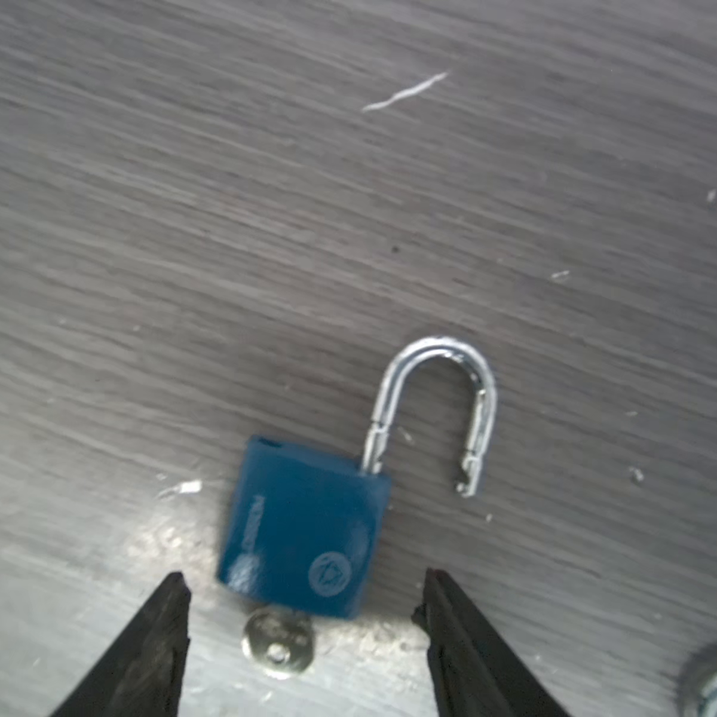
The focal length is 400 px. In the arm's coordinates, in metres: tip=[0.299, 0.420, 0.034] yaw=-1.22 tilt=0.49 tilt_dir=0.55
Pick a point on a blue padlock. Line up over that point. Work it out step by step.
Blue padlock: pixel (312, 499)
Spot straight below the gripper: (305, 587)
Offset right in the image ≈ 0.002 m
Offset up in the image ≈ 0.020 m
Image right, in the arm's axes = (cos(yaw), sin(yaw)) = (cos(-1.22), sin(-1.22)) = (0.344, -0.939)
Image up, in the arm's axes = (-sin(yaw), cos(yaw)) = (0.939, 0.344)
Move = offset right · image right + offset up · image up = 0.002 · (0.344, -0.939) + 0.020 · (0.939, 0.344) = (0.019, 0.005) m
New position = tip + move = (0.299, 0.420) + (0.019, 0.005) = (0.318, 0.425) m
Length of the move = √(0.019² + 0.005²) = 0.01965 m
Lined up already (within 0.02 m)? 0.01965 < 0.02, so yes
